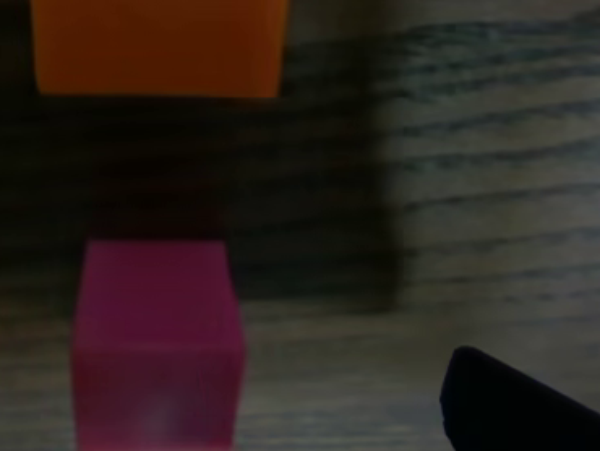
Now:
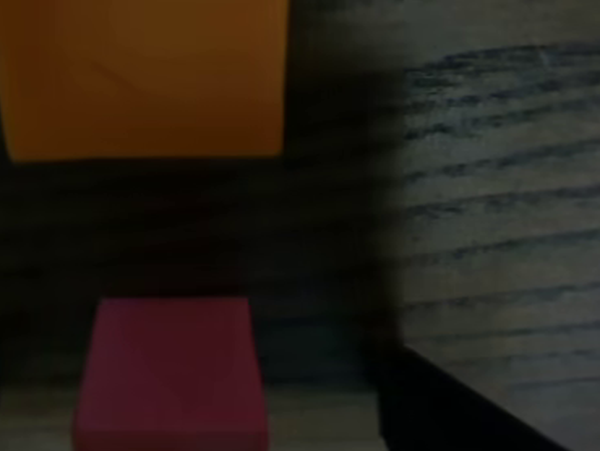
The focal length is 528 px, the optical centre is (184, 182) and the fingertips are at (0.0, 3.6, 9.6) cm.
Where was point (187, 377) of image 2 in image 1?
[174, 308]
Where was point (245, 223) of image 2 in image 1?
[230, 171]
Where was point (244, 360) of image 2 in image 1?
[226, 294]
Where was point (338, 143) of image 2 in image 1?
[315, 102]
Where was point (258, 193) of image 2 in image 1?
[243, 144]
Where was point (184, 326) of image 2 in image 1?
[168, 266]
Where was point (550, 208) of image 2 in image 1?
[491, 169]
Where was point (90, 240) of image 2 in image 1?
[80, 186]
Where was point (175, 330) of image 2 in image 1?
[161, 269]
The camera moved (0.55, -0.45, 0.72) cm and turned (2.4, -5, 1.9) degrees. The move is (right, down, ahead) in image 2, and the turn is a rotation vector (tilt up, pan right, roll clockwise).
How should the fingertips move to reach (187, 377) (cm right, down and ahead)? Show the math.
Match in image 1: (174, 308)
Lens distortion: small
Corrected for the turn = (174, 308) rotated by (-2.4, 5, -1.9) degrees = (225, 331)
Shift in y = 331 − 377 = -46 px
Pixels from centre = 331 − 182 = 149 px
Depth = (focal length × move down − pixels from centre × move ahead) ÷ shift = (528 × (-0.45) − 149 × 0.72) ÷ (-46) = (-237.6 − 107.28) ÷ (-46) = -344.88 ÷ (-46) = 7.5 cm
Right of the camera = (x − centre x) × depth ÷ focal length = (187 − 184) × 7.5 ÷ 528 = 0.0 cm
Down from the camera = (y − centre y) × depth ÷ focal length = (377 − 182) × 7.5 ÷ 528 = 2.8 cm
From the fingertips = (right, down, depth) − fingertips = (0.0, 2.8, 7.5) − (0.0, 3.6, 9.6) = (0.0, -0.8, -2.1) cm
Between the fingers? maybe
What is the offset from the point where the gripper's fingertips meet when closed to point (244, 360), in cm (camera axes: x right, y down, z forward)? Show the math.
Match in image 1: (226, 294)
Lens distortion: small
Corrected for the turn = (226, 294) rotated by (-2.4, 5, -1.9) degrees = (278, 316)
Shift in y = 316 − 360 = -44 px
Pixels from centre = 316 − 182 = 134 px
Depth = (focal length × move down − pixels from centre × move ahead) ÷ shift = (528 × (-0.45) − 134 × 0.72) ÷ (-44) = (-237.6 − 96.48) ÷ (-44) = -334.08 ÷ (-44) = 7.6 cm
Right of the camera = (x − centre x) × depth ÷ focal length = (244 − 184) × 7.6 ÷ 528 = 0.9 cm
Down from the camera = (y − centre y) × depth ÷ focal length = (360 − 182) × 7.6 ÷ 528 = 2.6 cm
From the fingertips = (right, down, depth) − fingertips = (0.9, 2.6, 7.6) − (0.0, 3.6, 9.6) = (0.9, -1.0, -2.0) cm
Between the fingers? no
